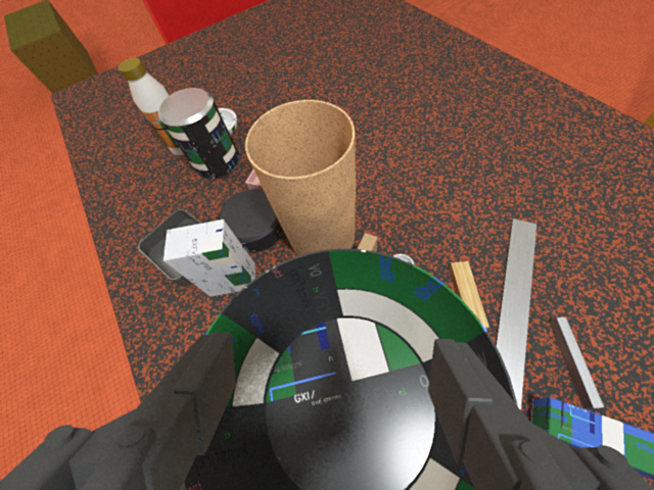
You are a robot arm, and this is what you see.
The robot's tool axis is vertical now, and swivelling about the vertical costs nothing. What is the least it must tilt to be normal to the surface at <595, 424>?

approximately 0°

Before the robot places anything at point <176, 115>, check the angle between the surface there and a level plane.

approximately 1°

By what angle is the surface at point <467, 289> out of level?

approximately 0°

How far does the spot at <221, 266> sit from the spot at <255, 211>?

approximately 10.2 centimeters

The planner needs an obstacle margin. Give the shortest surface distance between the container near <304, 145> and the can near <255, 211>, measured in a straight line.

approximately 0.9 centimeters

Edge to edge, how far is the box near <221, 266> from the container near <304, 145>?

approximately 5.0 centimeters

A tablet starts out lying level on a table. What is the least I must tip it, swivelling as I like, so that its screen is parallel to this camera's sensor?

approximately 29°

